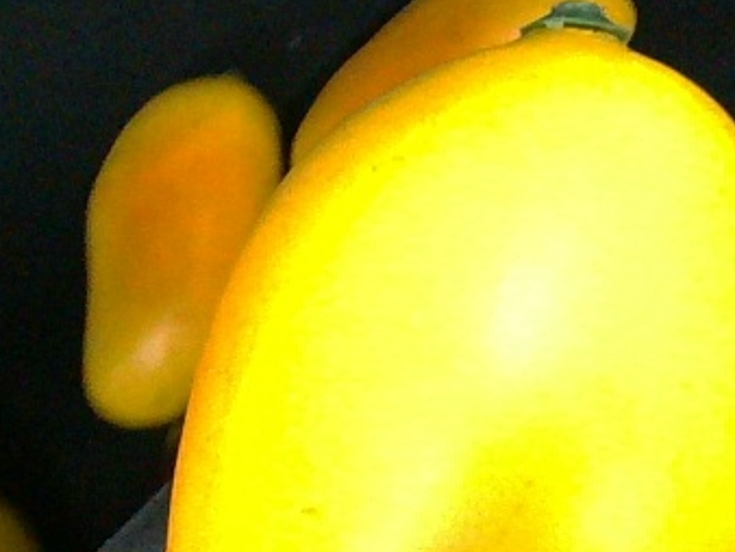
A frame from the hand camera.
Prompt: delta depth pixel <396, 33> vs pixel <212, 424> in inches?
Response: about 8.0 inches

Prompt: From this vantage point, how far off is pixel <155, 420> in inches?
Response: about 11.2 inches

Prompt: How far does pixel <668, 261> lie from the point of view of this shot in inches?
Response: about 2.6 inches

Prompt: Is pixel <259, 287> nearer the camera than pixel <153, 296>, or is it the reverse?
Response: pixel <259, 287>

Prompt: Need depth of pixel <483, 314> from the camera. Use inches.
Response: about 2.5 inches

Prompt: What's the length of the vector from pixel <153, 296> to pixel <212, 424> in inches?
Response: about 8.5 inches

